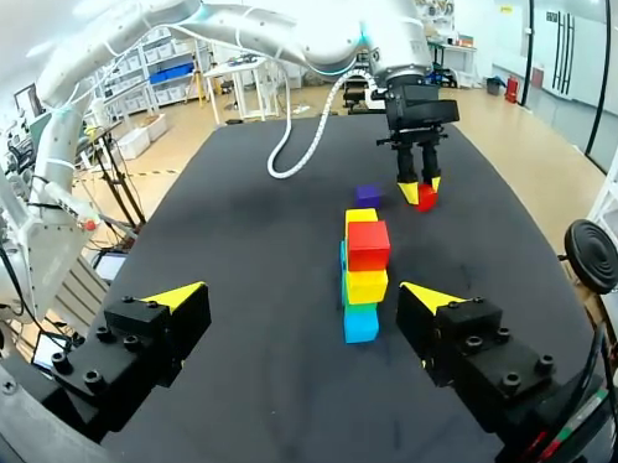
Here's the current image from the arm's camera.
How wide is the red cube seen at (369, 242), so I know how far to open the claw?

32 millimeters

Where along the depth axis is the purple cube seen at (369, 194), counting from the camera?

378 millimeters

